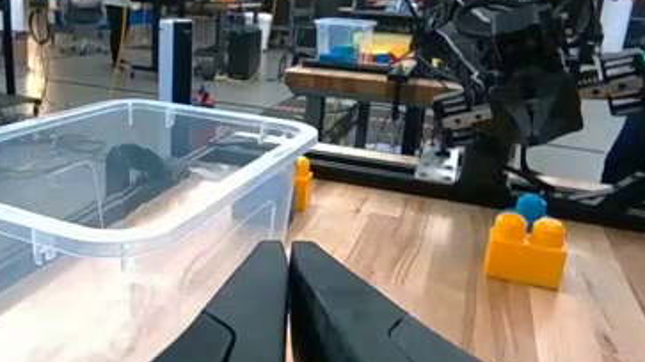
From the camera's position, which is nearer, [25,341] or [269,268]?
[269,268]

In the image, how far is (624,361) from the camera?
0.458 meters

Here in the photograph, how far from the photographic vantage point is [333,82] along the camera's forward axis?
1884mm

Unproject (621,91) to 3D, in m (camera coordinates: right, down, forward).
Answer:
(0.263, -0.081, 0.555)

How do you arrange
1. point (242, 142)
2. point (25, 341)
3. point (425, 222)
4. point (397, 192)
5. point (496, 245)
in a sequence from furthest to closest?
1. point (397, 192)
2. point (425, 222)
3. point (496, 245)
4. point (242, 142)
5. point (25, 341)

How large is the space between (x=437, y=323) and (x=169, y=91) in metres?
2.583

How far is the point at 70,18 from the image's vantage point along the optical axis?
187.96 inches

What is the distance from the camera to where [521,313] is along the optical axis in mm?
509

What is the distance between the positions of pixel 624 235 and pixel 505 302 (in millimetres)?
261

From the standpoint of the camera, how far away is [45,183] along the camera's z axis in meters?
0.399

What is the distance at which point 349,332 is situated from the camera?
7.1 cm

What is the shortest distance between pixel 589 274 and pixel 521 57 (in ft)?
0.717

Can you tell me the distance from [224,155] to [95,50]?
522.7 centimetres

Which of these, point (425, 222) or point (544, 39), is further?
point (425, 222)

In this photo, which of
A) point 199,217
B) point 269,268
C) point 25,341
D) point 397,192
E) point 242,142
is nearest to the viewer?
point 269,268

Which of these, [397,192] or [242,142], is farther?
[397,192]

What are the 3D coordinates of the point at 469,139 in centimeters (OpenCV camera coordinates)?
(14.9, -4.3, 62.1)

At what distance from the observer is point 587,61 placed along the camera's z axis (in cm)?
56.4

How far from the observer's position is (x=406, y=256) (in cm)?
59.4

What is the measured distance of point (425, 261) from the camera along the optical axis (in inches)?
23.03

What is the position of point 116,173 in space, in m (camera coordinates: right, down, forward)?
(-0.181, -0.007, 0.486)

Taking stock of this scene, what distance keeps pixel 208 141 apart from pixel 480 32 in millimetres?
294

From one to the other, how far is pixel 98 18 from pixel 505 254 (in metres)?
5.038
